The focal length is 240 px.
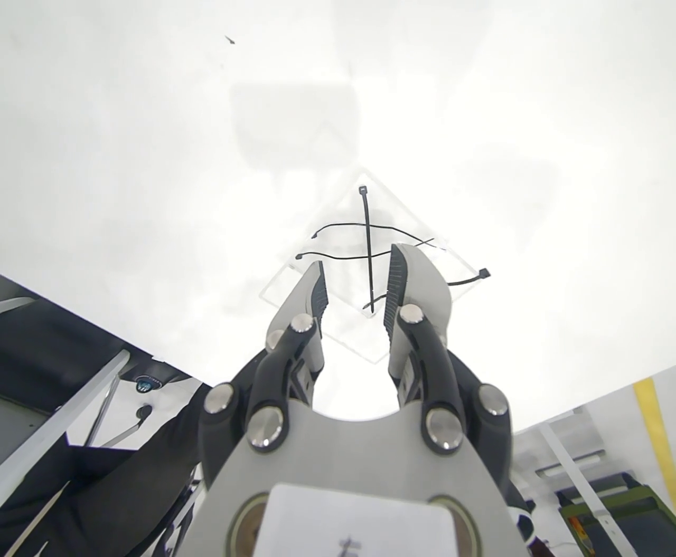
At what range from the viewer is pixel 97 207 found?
0.498 ft

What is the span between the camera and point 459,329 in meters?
0.211

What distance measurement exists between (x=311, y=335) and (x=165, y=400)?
5.581 ft

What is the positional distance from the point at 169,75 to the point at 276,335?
0.145 m

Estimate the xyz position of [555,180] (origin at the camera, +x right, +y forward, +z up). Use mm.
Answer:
(127, 151, 51)

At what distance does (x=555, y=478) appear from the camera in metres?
1.786

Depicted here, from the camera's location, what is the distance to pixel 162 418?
51.83 inches

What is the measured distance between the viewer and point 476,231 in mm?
167

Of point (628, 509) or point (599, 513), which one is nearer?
point (599, 513)

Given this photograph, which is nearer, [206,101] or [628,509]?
[206,101]

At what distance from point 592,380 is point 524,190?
0.785 ft

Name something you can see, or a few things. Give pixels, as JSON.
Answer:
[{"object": "clear sheet", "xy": [341, 321]}]

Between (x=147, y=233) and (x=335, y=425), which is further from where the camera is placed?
(x=147, y=233)

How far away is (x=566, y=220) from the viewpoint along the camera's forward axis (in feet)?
0.538

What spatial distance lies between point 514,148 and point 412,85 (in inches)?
2.84

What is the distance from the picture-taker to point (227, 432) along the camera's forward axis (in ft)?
0.200

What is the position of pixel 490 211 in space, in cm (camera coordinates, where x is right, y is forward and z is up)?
(9.0, 16.0, 3.3)

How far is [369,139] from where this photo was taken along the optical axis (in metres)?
0.138
